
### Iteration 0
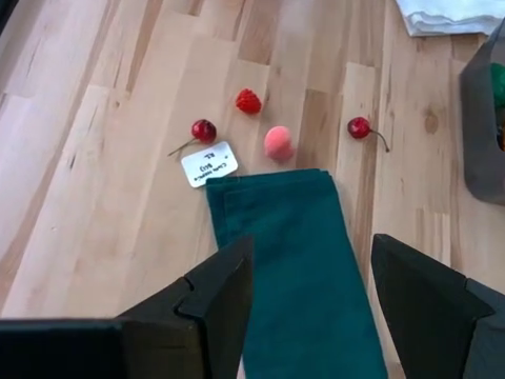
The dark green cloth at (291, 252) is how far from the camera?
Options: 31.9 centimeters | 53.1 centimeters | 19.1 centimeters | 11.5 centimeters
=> 31.9 centimeters

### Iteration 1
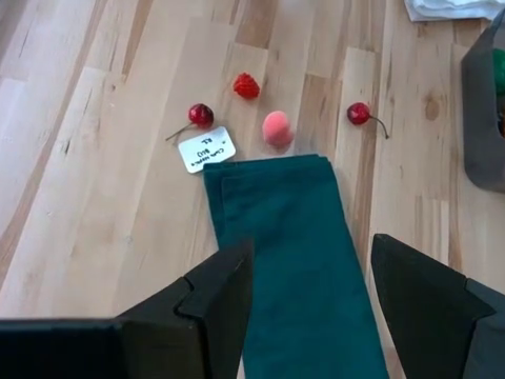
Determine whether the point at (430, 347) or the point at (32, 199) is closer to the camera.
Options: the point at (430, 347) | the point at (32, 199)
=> the point at (430, 347)
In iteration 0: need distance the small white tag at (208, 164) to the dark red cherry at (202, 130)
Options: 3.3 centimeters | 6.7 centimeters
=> 3.3 centimeters
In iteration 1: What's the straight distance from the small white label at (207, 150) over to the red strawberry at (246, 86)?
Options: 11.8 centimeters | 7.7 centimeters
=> 7.7 centimeters
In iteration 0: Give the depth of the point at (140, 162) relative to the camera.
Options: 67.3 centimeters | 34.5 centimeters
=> 34.5 centimeters
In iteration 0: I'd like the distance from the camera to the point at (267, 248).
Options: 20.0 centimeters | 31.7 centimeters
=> 31.7 centimeters
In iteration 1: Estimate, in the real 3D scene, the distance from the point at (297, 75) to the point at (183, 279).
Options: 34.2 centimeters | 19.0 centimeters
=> 34.2 centimeters
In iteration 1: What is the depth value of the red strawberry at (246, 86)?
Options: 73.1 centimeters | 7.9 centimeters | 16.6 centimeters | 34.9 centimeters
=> 34.9 centimeters
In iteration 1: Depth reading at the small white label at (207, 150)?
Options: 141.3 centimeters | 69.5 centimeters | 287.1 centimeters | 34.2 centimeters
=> 34.2 centimeters
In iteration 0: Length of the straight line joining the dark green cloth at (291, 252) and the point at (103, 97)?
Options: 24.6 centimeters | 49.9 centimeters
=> 24.6 centimeters
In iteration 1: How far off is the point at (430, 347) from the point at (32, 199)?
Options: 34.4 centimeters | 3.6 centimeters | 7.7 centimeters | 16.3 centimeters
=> 34.4 centimeters
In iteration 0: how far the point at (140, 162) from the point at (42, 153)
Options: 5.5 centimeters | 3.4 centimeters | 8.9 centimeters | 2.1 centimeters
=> 8.9 centimeters
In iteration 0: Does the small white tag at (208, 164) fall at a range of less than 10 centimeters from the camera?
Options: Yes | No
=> No
